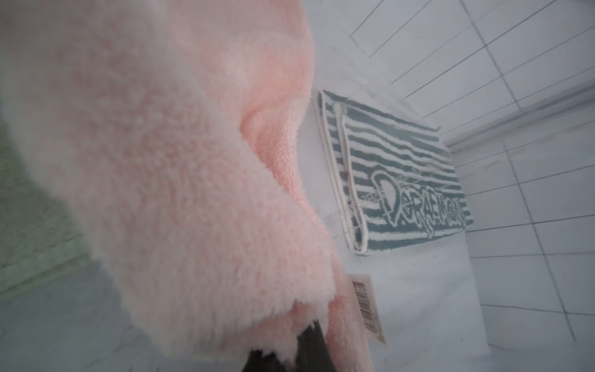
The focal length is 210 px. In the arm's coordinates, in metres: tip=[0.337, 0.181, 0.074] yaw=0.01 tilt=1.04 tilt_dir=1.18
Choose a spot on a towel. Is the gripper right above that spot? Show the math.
Towel: pixel (399, 195)
Going straight down, the gripper lands at: (245, 301)
Gap right in the picture ≈ 0.195 m
Gap up in the picture ≈ 0.113 m
Picture right, in the arm's axes = (cos(yaw), sin(yaw)) = (cos(0.01), sin(0.01)) = (1.000, 0.010)
Picture up, in the arm's axes = (-sin(yaw), cos(yaw)) = (-0.010, 1.000)
Move = gap right × picture right + gap up × picture up = 0.195 × (1.000, 0.010) + 0.113 × (-0.010, 1.000) = (0.194, 0.115) m
New position = tip + move = (0.337, 0.181) + (0.194, 0.115) = (0.531, 0.296) m
Distance to move = √(0.194² + 0.115²) = 0.226 m
Lined up (within 0.02 m)? 0.226 ≥ 0.02, so no
